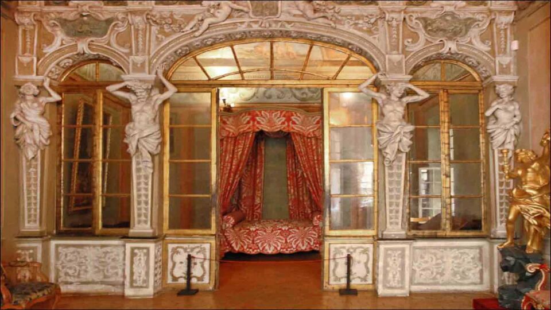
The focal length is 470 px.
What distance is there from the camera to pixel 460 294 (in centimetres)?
545

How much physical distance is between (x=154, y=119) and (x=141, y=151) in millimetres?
399

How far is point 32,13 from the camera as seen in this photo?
5.44 metres

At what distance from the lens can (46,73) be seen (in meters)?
5.46

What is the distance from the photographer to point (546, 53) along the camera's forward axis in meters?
4.93

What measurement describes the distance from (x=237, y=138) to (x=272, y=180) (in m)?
1.37

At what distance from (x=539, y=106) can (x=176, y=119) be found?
4141 millimetres

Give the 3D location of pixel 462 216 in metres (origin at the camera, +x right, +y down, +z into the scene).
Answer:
(2.26, 0.75, 5.67)

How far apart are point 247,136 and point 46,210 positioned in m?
3.81

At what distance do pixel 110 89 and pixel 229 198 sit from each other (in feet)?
11.7

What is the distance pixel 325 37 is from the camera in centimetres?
557

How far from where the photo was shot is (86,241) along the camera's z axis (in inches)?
218

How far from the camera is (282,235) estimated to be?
7770 mm

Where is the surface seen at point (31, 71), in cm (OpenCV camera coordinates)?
(-282, -97, 542)

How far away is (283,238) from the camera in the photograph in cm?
776

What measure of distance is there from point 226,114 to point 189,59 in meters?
2.72

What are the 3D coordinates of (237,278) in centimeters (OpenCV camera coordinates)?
(-52, 168, 640)

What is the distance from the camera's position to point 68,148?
5.76 m
